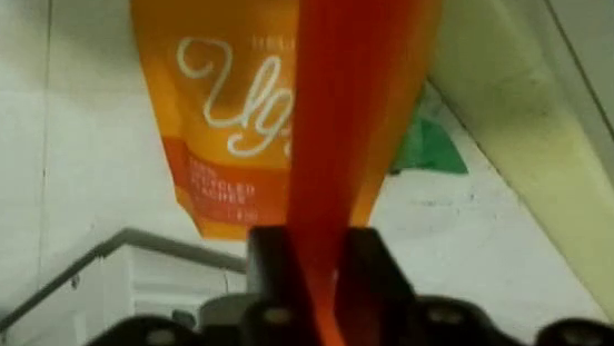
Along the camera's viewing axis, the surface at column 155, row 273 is 50.7 cm out.
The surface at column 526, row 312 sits 73.1 cm from the camera.
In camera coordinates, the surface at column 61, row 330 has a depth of 53.1 cm.
